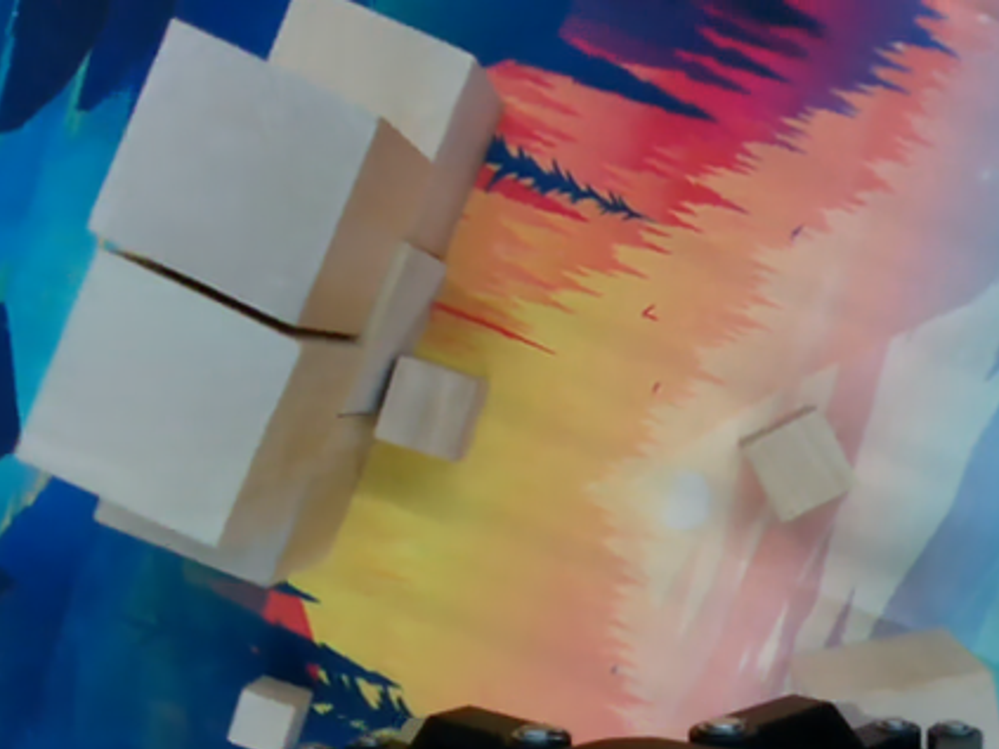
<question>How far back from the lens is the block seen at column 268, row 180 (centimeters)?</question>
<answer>It's about 27.5 cm away.</answer>
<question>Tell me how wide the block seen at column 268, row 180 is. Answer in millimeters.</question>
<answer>Looks like 78 mm.</answer>
